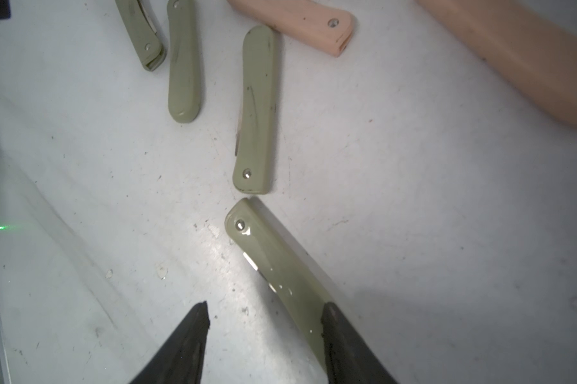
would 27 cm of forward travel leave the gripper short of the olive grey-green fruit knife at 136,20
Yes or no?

no

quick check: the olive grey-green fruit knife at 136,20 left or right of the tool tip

From the hand's current position, the olive grey-green fruit knife at 136,20 is to the left.

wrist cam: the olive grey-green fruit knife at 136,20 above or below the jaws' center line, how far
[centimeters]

The up/down move of the end effector in its own frame that lines it up with the olive grey-green fruit knife at 136,20 is 12.7 cm up.

